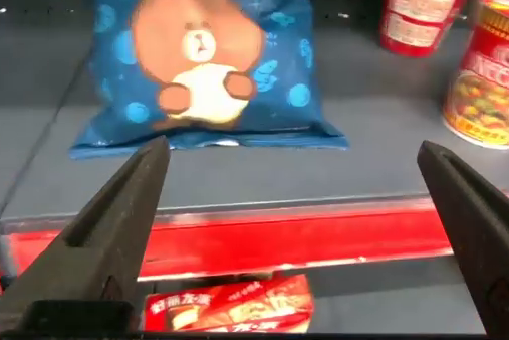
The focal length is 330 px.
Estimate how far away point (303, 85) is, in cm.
26.5
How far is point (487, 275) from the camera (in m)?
0.082
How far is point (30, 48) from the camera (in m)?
0.344
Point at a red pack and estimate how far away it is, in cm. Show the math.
Position in the image: (255, 306)
Endpoints: (145, 303), (312, 303)
Span in pixels = 312 - 145 = 167 px
Real span ≈ 25.3 cm
Depth = focal length · real span / span in pixels = 330 · 25.3 / 167 = 50.0 cm
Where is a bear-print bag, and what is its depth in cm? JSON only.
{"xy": [201, 64], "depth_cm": 23.1}
